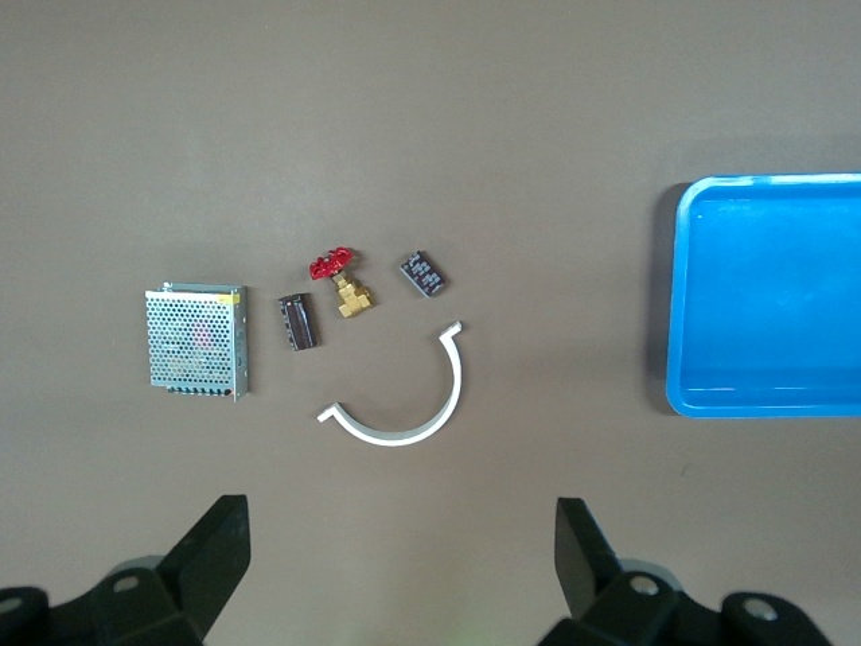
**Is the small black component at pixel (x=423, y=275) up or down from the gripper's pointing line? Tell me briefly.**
It's up.

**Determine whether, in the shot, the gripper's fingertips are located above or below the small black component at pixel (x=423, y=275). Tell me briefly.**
In the shot, the gripper's fingertips are below the small black component at pixel (x=423, y=275).

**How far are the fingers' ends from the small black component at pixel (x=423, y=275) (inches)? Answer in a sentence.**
From the fingertips, the distance to the small black component at pixel (x=423, y=275) comes to 16.9 inches.

